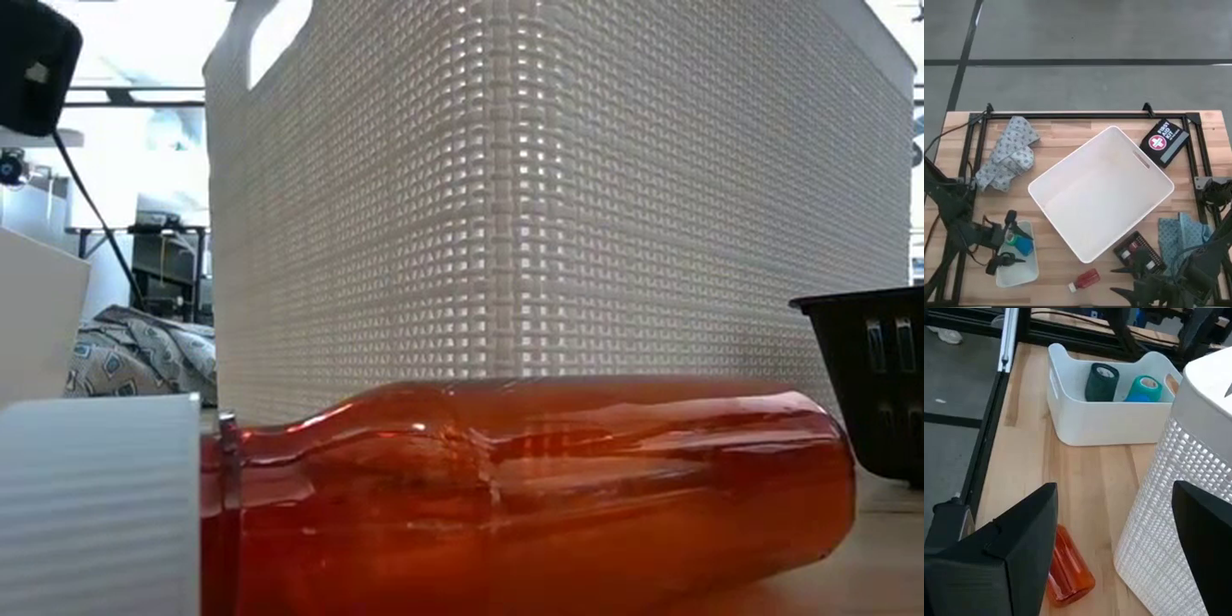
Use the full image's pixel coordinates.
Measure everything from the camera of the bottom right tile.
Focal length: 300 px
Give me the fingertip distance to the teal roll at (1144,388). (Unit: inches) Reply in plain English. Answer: It's 14.0 inches.
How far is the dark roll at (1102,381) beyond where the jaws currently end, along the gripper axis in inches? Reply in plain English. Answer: Still 14.1 inches.
